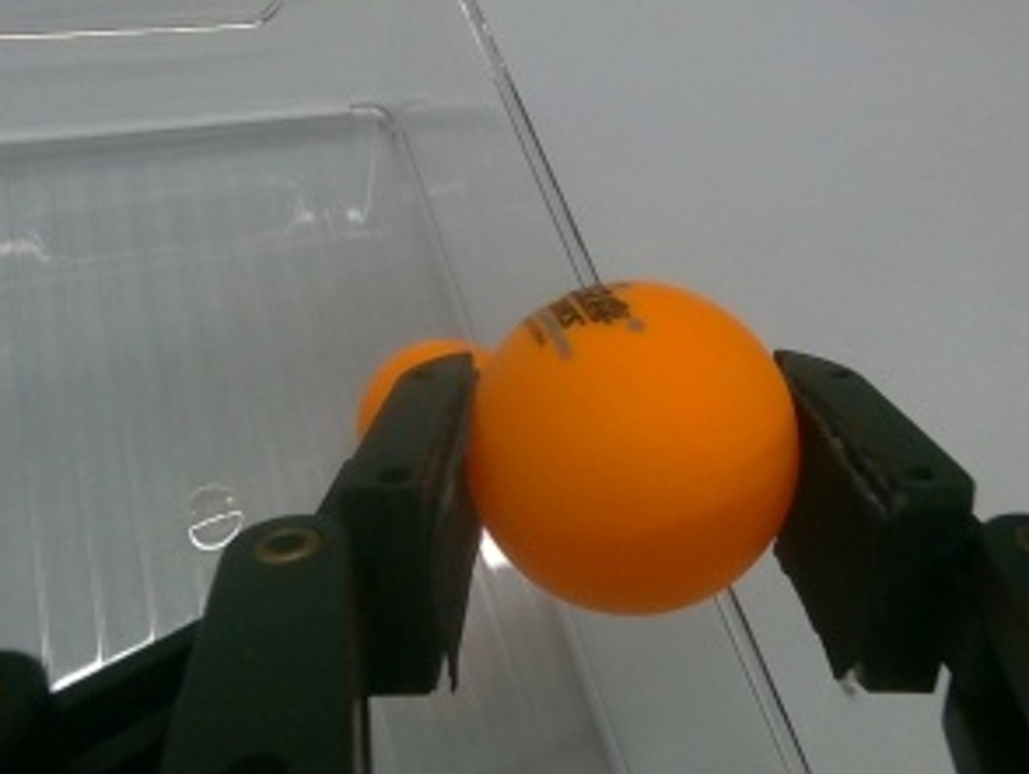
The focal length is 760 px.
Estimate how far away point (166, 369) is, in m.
0.197
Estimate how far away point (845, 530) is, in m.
0.073
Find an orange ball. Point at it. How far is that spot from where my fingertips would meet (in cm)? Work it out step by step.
Where the fingertips would meet: at (614, 418), depth ≈ 11.4 cm
Orange ball: at (635, 415), depth ≈ 6.5 cm
Ahead = object depth − fingertip depth = 6.5 − 11.4 = -4.9 cm
Right of the fingertips ≈ -0.2 cm
Down from the fingertips ≈ -0.3 cm
Distance = √(ahead² + right² + down²) = √((-4.9)² + (-0.2)² + (-0.3)²) = 4.9 cm
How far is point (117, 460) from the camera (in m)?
0.184
